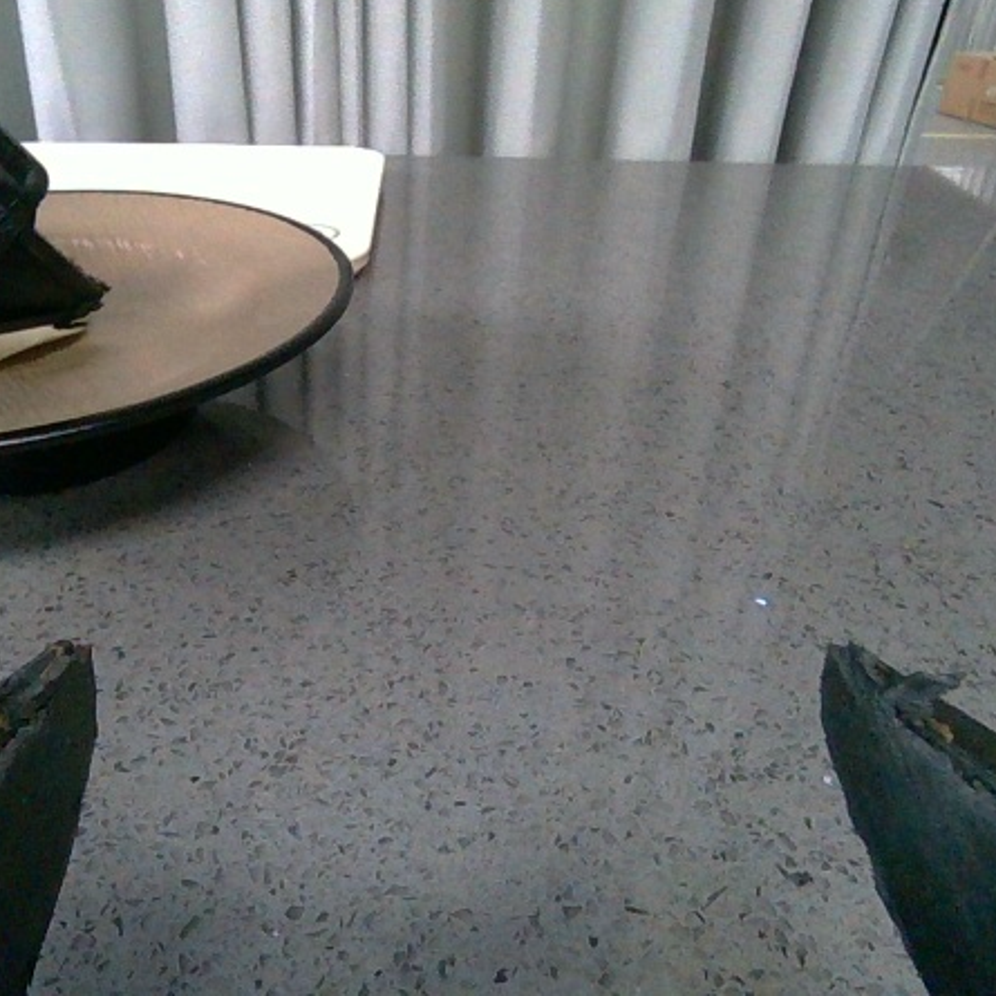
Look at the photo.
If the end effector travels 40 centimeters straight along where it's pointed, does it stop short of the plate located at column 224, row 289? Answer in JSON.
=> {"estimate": false}
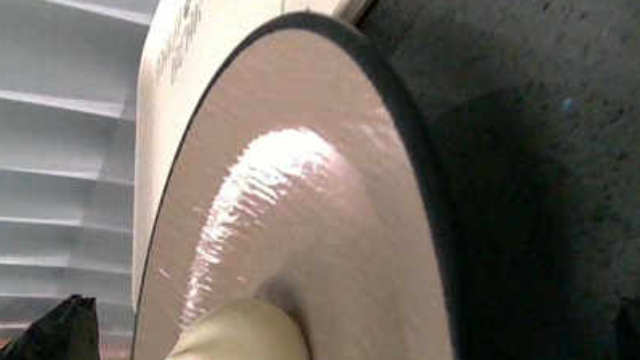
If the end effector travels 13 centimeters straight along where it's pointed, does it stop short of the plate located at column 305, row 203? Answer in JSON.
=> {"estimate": false}
